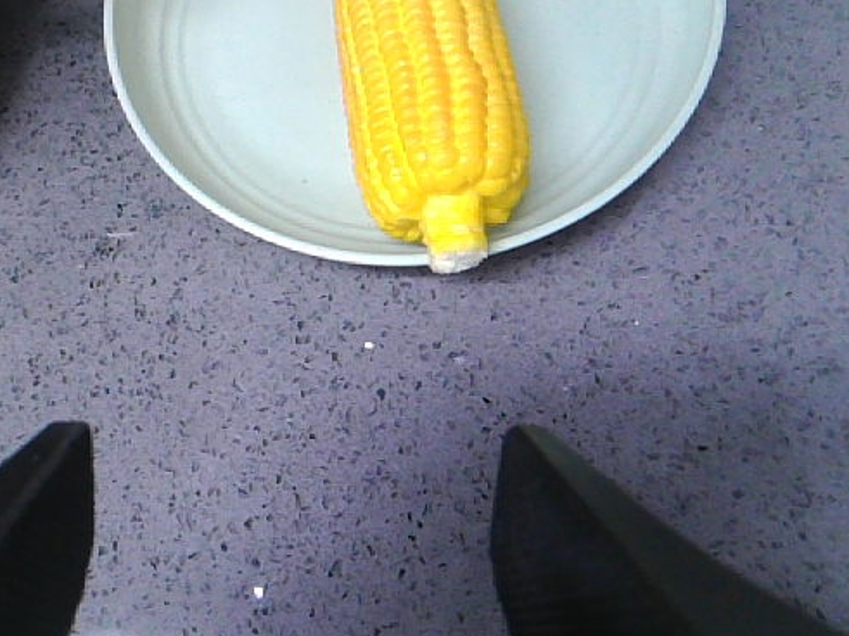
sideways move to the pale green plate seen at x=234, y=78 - 2 centimetres left
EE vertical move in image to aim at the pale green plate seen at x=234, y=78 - up
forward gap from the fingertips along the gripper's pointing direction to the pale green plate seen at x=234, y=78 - 19 centimetres
